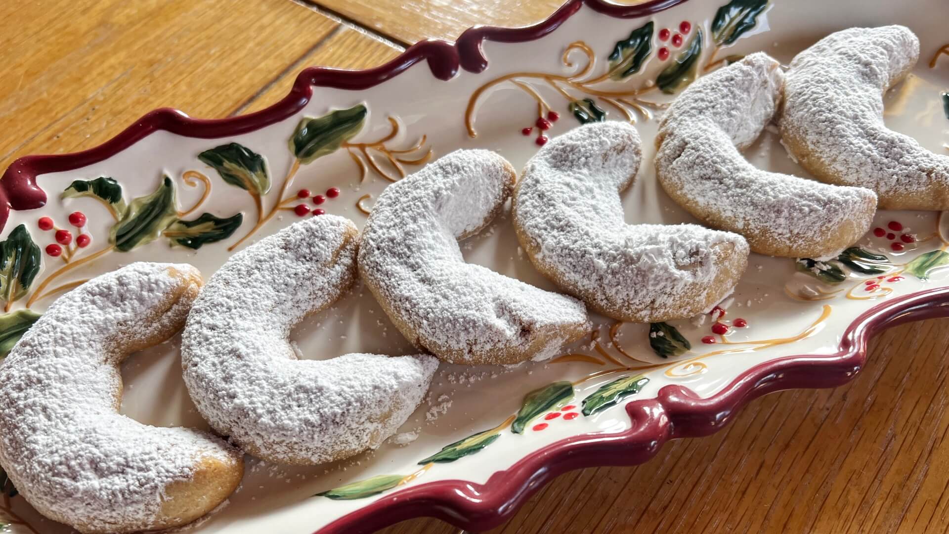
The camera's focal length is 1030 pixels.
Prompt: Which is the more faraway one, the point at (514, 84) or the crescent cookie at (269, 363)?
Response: the point at (514, 84)

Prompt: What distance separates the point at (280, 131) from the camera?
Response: approx. 32.0 cm

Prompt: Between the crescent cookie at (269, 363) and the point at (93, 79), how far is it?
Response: approx. 15.5 cm

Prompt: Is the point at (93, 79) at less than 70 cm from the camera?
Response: yes

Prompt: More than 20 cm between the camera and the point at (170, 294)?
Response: yes

